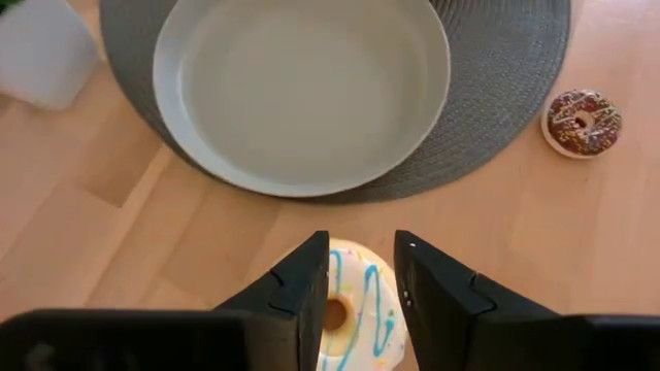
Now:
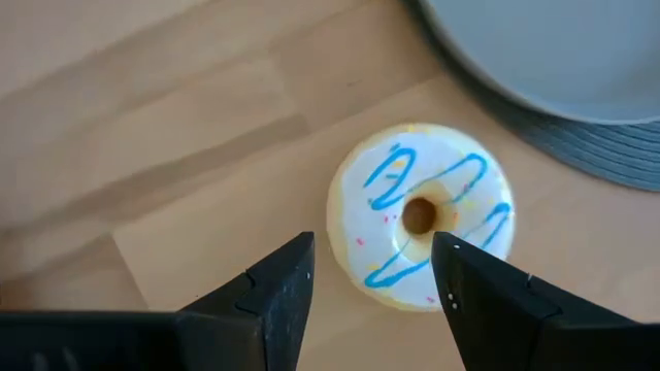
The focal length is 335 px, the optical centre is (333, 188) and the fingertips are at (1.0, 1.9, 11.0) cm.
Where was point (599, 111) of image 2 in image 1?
[405, 144]
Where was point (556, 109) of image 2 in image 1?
[382, 170]
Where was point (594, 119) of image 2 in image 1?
[405, 154]
